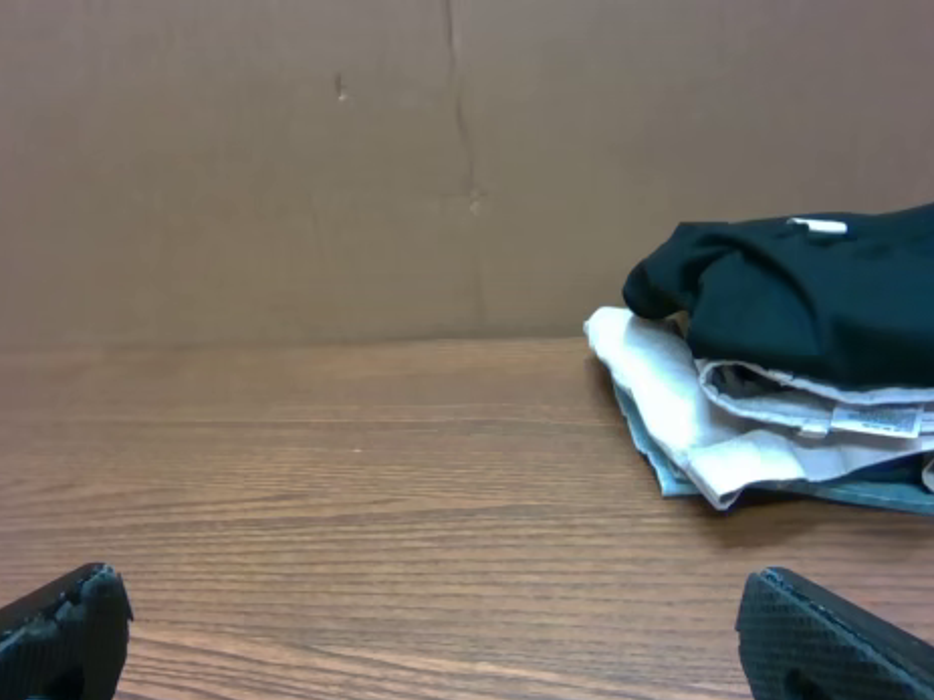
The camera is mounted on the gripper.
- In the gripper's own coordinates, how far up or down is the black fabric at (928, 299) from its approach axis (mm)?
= down by 31
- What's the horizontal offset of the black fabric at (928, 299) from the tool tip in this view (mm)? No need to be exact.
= right by 237
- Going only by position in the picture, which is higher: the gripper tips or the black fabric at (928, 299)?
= the black fabric at (928, 299)
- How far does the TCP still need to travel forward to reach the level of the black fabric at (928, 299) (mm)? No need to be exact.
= 225
